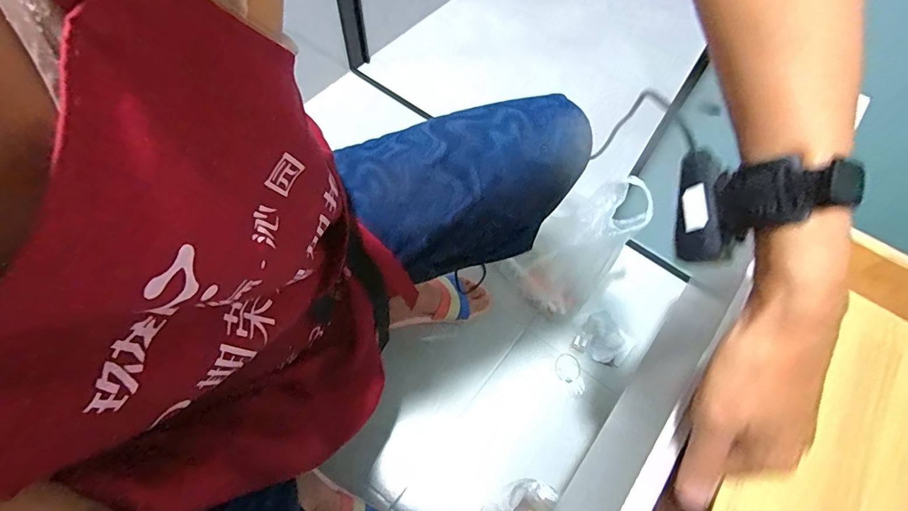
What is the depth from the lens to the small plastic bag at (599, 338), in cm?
88.5
